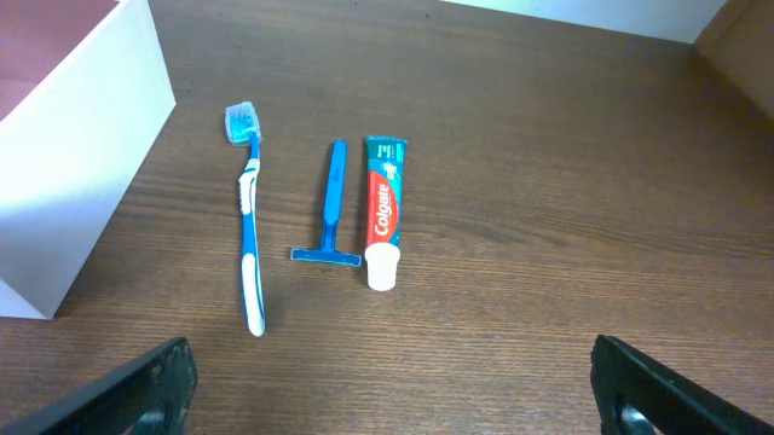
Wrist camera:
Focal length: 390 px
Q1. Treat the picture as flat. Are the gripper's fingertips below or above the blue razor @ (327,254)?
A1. Below.

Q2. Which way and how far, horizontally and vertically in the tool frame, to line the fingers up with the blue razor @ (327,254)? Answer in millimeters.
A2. Left by 37 mm, down by 55 mm.

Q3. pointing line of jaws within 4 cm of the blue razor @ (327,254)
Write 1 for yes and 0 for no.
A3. 0

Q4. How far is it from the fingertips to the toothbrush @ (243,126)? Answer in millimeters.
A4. 258 mm.

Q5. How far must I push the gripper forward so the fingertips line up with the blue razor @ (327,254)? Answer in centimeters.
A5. 14.6 cm.

